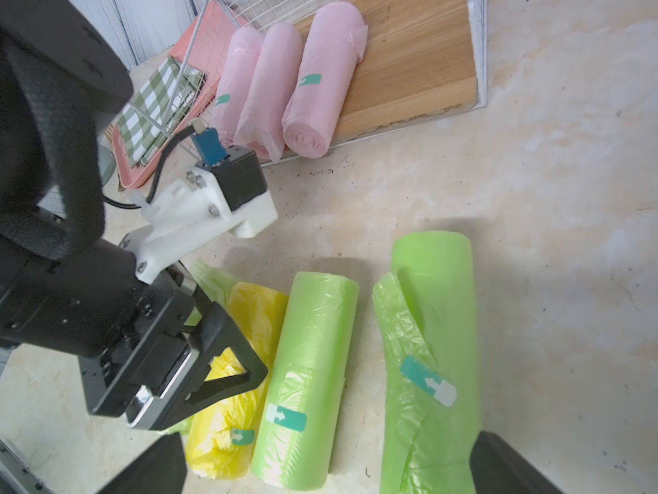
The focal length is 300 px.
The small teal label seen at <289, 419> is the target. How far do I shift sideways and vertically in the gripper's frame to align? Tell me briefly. It's 2.6 centimetres to the left and 7.4 centimetres down.
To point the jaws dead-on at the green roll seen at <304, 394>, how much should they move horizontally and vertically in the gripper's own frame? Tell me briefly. Shift 1.7 centimetres to the left and 6.2 centimetres down.
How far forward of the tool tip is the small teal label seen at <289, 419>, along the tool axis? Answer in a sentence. Along where the gripper points, the separation between its tips and the small teal label seen at <289, 419> is 6.6 centimetres.
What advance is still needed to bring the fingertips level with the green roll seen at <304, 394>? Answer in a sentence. Counting only the direction the gripper points, the green roll seen at <304, 394> is ahead of the jaw tips by 7.4 centimetres.
